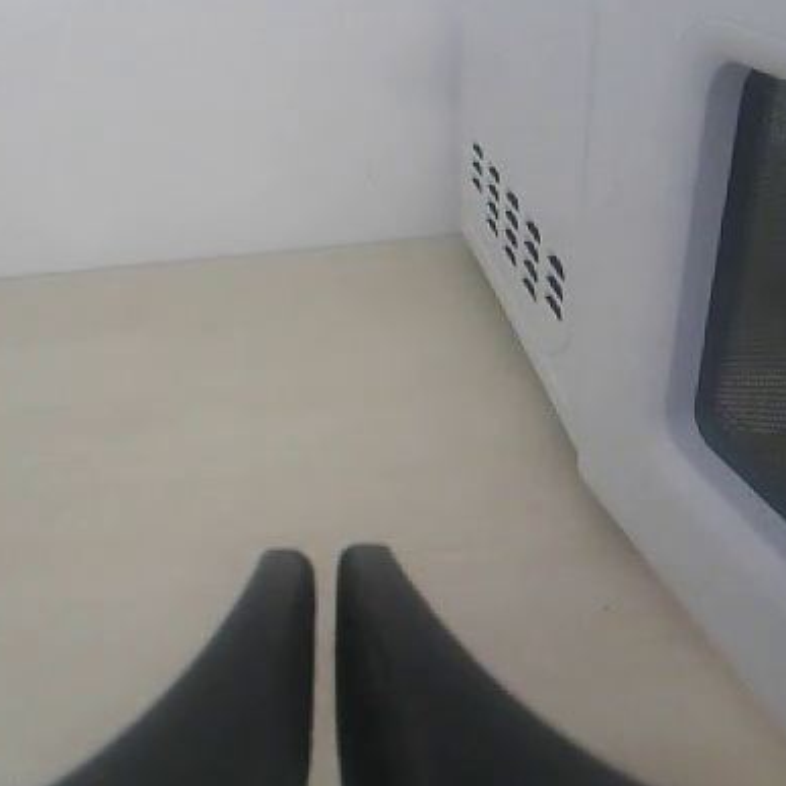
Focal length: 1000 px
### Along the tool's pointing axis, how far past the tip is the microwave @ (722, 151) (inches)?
8.2 inches

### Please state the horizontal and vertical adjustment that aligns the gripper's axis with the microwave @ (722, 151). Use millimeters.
right: 117 millimeters / up: 33 millimeters

